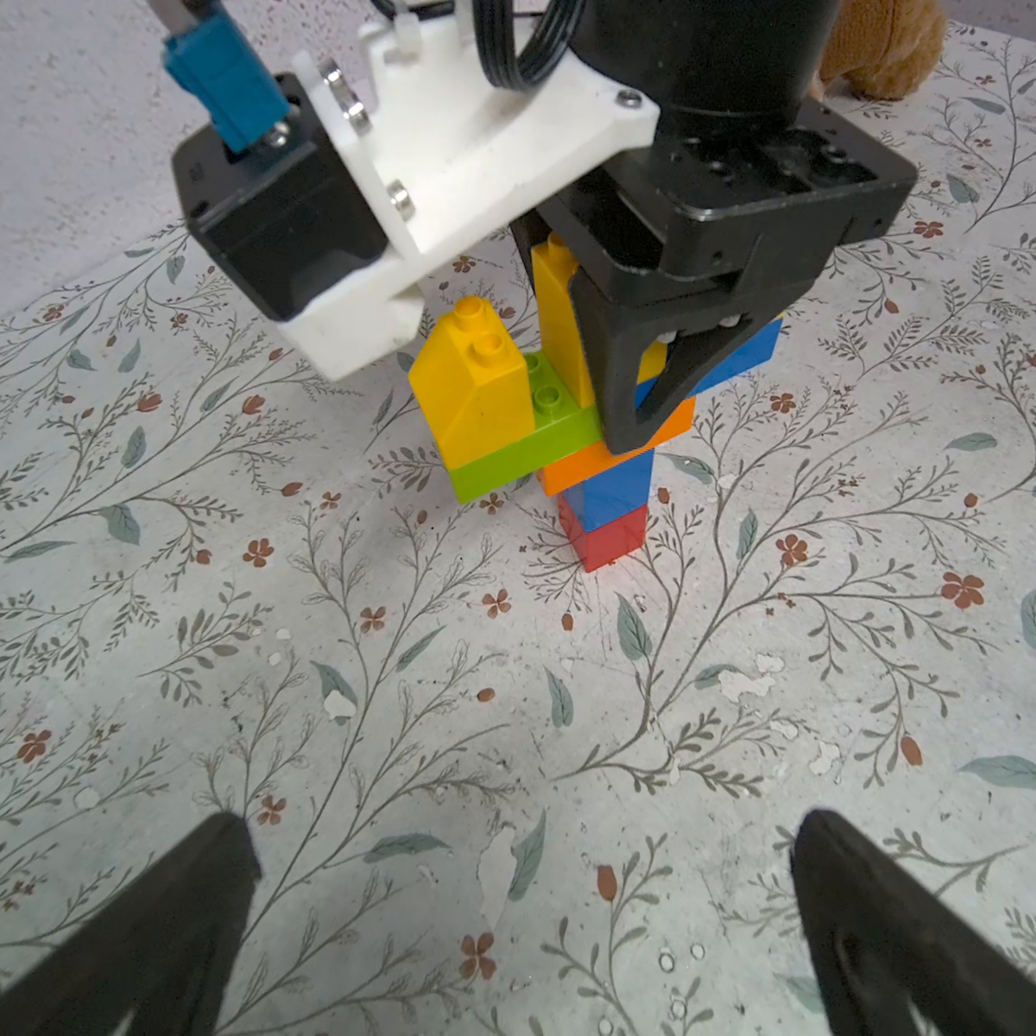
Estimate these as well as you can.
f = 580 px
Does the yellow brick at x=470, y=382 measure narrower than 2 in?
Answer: yes
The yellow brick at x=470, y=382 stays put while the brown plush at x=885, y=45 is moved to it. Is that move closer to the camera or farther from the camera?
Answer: closer
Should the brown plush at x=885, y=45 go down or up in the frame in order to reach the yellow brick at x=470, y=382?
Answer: down
